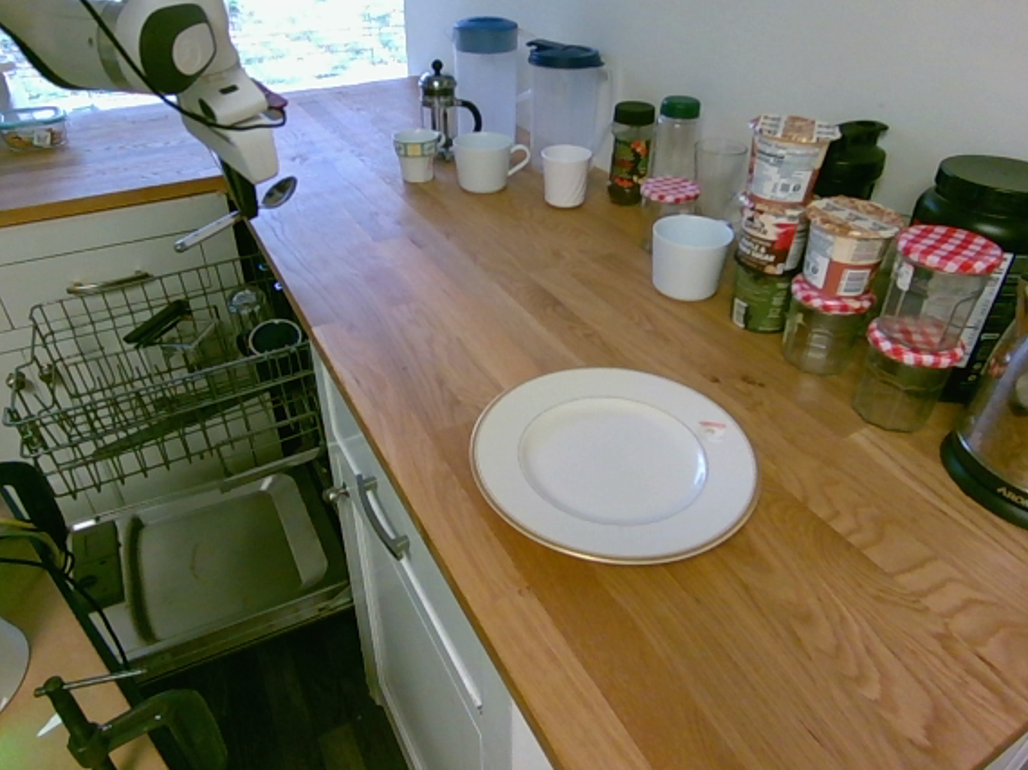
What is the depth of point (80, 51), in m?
0.704
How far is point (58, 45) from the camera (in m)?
0.706
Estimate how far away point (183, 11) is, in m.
0.721
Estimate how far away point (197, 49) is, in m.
0.741
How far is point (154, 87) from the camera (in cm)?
71.9
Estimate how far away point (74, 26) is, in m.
0.699
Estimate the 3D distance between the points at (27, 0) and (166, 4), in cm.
12.5
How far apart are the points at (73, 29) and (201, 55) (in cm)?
11.9
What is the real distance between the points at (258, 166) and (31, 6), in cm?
26.2
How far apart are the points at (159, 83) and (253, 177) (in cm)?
15.6
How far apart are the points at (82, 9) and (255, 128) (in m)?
0.200
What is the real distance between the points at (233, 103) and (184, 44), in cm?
9.5
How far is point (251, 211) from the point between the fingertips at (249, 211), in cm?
1.1
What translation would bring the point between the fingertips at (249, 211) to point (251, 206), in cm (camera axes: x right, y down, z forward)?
0.8, -0.5, -1.6
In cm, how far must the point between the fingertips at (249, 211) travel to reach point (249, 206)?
2.0
